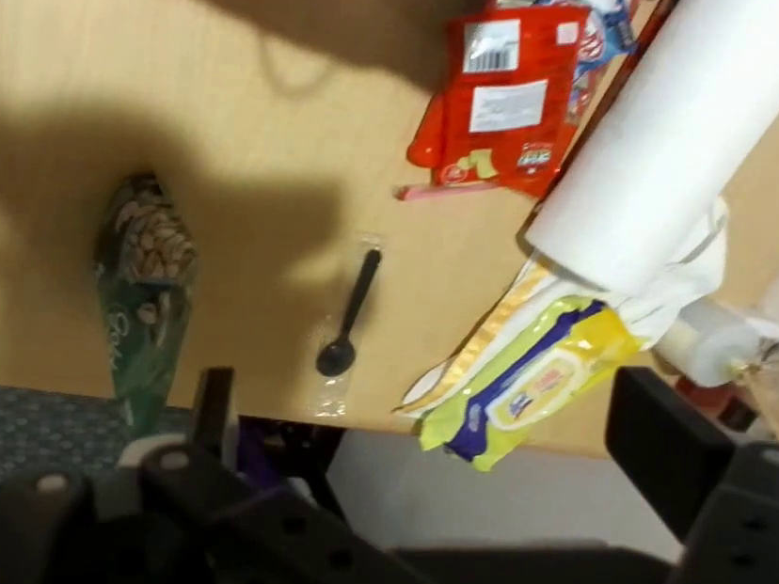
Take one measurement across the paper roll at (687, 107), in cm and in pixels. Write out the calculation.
Physical span: about 10.9 cm
Edge pixels: (637, 70), (748, 153)
Span in pixels = sqrt((748 - 637)^2 + (153 - 70)^2) = 139 px
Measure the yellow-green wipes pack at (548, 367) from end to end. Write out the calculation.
Physical span: about 21.0 cm
Edge pixels: (454, 451), (612, 311)
Span in pixels = sqrt((612 - 454)^2 + (451 - 311)^2) = 211 px
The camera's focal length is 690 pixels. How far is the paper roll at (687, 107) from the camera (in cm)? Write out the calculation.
Distance from the camera = focal length * physical span / span in pixels = 690 * 10.9 / 139 = 54.1 cm
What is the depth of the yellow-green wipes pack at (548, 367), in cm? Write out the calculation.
Distance from the camera = focal length * physical span / span in pixels = 690 * 21.0 / 211 = 68.7 cm
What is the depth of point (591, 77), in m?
0.550
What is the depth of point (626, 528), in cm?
91.3
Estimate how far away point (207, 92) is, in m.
0.509
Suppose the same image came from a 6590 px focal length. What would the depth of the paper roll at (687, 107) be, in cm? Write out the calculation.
Distance from the camera = focal length * physical span / span in pixels = 6590 * 10.9 / 139 = 516.8 cm
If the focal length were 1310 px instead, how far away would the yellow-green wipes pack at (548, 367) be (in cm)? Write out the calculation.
Distance from the camera = focal length * physical span / span in pixels = 1310 * 21.0 / 211 = 130.4 cm
